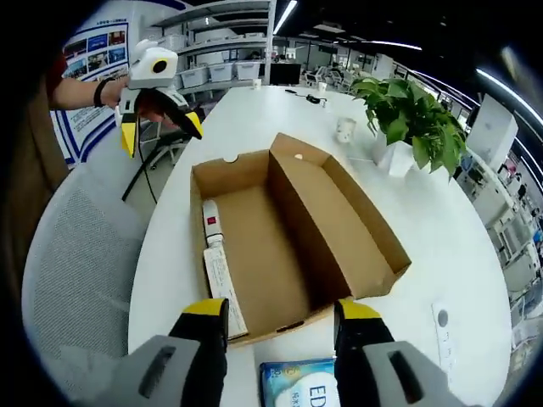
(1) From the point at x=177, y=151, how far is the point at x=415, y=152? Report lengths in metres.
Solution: Somewhere around 2.288 m.
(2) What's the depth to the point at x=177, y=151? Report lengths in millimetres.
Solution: Approximately 1823 mm.
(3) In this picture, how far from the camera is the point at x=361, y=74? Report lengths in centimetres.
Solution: The point at x=361, y=74 sits about 383.0 cm away.
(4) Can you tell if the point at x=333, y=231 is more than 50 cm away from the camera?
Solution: no
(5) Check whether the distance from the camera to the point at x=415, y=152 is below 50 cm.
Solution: yes
